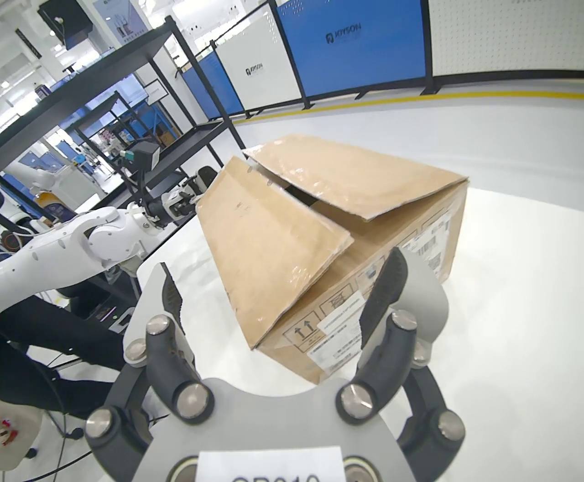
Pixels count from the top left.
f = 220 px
Does the camera see the point at (x=101, y=240) at a greater distance than the point at (x=273, y=324)?
=> yes
How far does the point at (x=482, y=351) lie from the point of view of this shot? No need to be exact. Say it as you would aloud.
=> twenty-three centimetres
distance from camera to the point at (x=404, y=227)? No need to be exact. Say it as you would aloud.
=> nineteen centimetres
Compute the depth of the point at (x=406, y=332) in camera coordinates. No need to be exact. Say it as you would aloud.
=> seven centimetres
At what distance from the camera does the point at (x=443, y=223) appear? No need to be exact. Say it as you would aloud.
=> twenty-one centimetres
I want to know how far the point at (x=429, y=218) is from the camera. No need to be exact. Say it as you would aloud.
=> twenty centimetres
